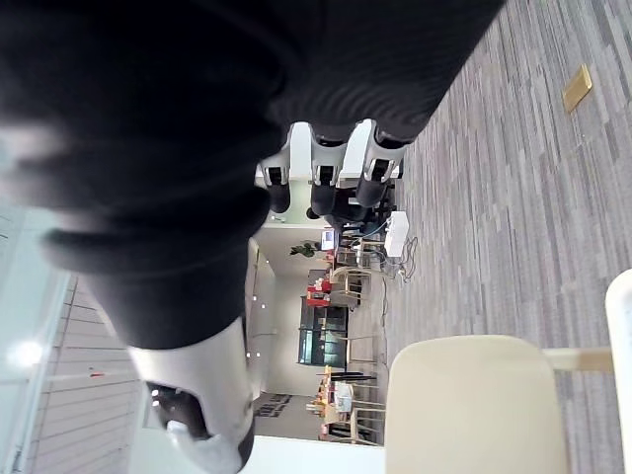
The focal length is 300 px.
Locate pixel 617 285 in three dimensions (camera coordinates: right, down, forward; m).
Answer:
(0.321, 0.039, 0.303)

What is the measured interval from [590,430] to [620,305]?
3.363ft

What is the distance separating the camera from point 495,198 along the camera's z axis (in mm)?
1592

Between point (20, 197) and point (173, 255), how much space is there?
23 mm

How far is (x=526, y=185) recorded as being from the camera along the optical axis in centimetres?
131.7

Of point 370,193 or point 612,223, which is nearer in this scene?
point 370,193

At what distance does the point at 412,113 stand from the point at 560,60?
153.0 cm

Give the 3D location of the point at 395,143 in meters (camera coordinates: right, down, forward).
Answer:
(0.036, -0.043, 0.122)

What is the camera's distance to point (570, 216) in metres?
1.07

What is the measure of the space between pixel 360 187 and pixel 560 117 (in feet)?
4.58

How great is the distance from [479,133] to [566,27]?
0.73 m

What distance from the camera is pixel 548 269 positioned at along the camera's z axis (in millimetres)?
1185

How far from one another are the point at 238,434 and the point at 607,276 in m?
1.27

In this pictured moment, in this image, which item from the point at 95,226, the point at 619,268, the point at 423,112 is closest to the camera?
the point at 95,226

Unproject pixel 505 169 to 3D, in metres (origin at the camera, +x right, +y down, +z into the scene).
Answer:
(0.989, -0.399, 1.492)

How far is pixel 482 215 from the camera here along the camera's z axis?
5.640ft

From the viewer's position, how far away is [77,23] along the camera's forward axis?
0.100 feet

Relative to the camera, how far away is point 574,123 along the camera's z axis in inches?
41.04

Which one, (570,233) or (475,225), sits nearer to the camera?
(570,233)

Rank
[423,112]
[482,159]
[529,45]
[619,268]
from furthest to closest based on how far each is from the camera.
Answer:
1. [482,159]
2. [529,45]
3. [619,268]
4. [423,112]

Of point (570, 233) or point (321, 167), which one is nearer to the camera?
point (321, 167)

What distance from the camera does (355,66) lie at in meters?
0.05

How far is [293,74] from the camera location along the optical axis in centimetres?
5.1
